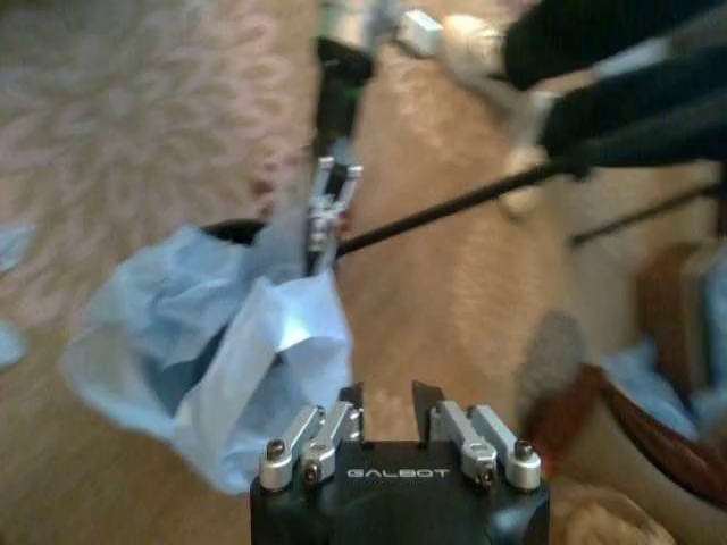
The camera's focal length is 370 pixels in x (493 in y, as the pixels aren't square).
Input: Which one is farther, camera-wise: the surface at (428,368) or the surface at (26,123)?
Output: My answer is the surface at (428,368).
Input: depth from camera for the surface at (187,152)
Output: Maybe 24.0 inches.
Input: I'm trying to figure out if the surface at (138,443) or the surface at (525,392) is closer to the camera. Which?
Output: The surface at (138,443) is nearer.
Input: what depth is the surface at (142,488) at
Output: It's about 23.9 inches away.
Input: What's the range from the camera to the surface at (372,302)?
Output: Around 32.0 inches.
